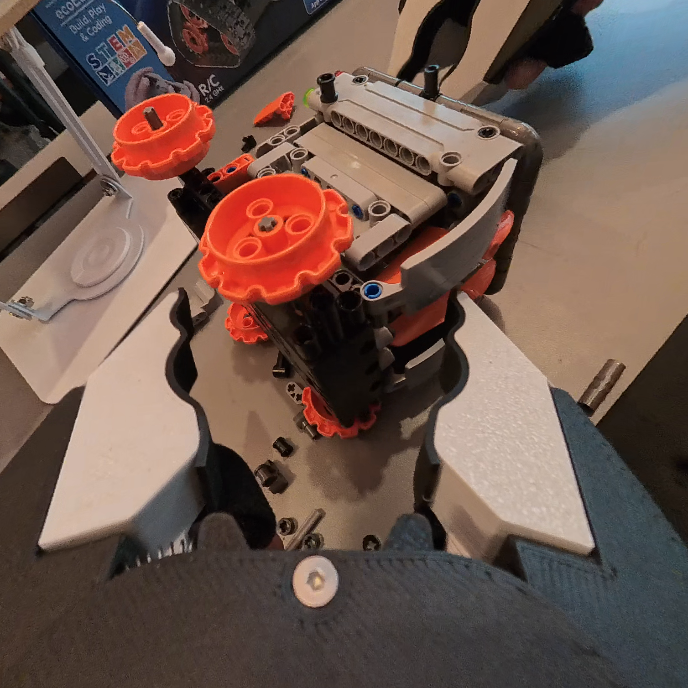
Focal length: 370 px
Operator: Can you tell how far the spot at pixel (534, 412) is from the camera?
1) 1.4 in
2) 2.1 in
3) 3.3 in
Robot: 3)
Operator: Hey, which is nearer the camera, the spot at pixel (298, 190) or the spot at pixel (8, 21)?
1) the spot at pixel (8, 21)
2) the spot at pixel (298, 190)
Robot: 2)
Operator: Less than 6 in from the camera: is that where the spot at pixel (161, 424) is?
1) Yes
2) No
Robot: 1)
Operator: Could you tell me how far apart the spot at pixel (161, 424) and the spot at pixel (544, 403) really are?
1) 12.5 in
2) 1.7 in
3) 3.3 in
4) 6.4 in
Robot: 3)
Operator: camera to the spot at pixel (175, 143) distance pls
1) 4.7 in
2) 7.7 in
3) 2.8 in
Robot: 1)
